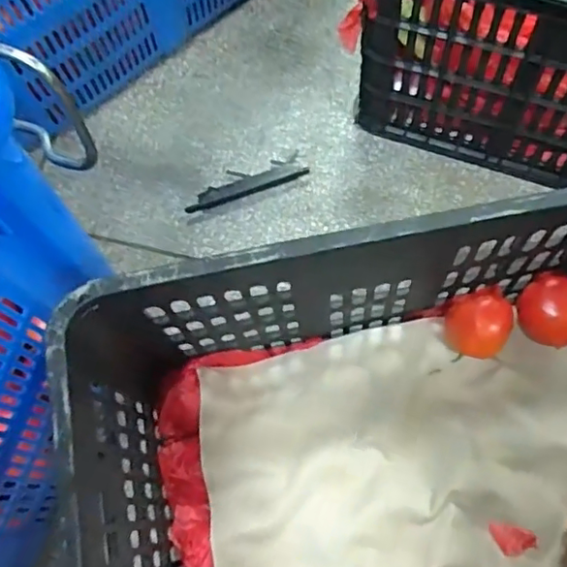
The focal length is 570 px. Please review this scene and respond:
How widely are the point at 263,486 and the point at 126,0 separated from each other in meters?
0.589

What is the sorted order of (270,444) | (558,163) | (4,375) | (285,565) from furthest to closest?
1. (558,163)
2. (270,444)
3. (285,565)
4. (4,375)

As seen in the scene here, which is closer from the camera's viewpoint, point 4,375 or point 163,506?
point 4,375

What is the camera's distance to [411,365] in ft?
1.894

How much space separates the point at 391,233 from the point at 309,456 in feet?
0.833

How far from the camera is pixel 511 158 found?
725 millimetres

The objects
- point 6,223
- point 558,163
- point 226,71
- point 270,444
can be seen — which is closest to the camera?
point 6,223

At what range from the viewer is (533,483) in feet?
1.734

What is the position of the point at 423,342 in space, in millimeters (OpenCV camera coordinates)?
(145, 62, 583)

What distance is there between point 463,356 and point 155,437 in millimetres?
321

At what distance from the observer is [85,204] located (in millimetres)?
758

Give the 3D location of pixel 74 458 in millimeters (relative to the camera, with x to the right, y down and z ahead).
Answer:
(-139, 118, 387)

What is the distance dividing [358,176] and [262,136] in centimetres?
14.3

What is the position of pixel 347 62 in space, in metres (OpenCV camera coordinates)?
(0.091, -0.304, 0.822)

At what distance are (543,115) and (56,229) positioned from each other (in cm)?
52.3

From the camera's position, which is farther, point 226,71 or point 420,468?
point 226,71

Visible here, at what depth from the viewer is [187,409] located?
581 mm

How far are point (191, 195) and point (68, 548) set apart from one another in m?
0.492

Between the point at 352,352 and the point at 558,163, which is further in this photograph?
the point at 558,163

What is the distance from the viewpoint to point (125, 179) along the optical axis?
0.772 metres

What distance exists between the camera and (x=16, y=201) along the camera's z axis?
1.422ft

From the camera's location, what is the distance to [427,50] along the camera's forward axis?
2.086 ft

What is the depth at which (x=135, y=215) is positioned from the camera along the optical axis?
756 millimetres
